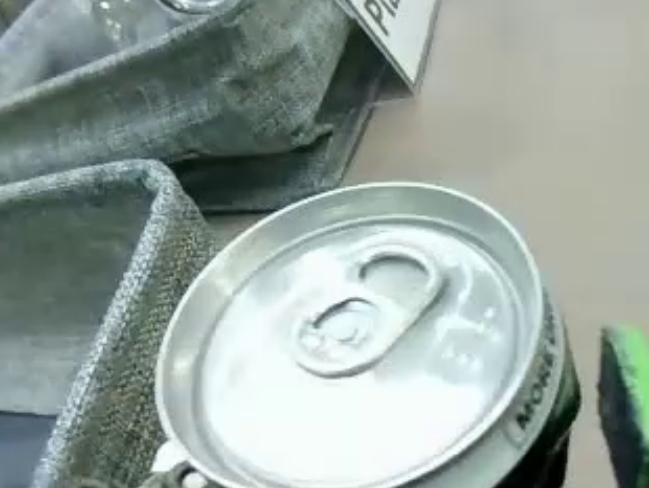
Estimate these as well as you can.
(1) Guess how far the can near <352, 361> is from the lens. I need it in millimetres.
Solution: 102 millimetres.
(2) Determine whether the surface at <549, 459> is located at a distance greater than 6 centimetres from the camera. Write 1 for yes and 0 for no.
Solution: 1
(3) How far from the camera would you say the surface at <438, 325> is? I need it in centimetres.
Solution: 10.3 centimetres.
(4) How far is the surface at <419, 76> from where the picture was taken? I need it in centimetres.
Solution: 39.6 centimetres.
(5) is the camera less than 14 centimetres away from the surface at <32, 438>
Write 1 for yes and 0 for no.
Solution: 0
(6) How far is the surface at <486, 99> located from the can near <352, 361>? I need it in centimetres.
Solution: 28.3 centimetres.
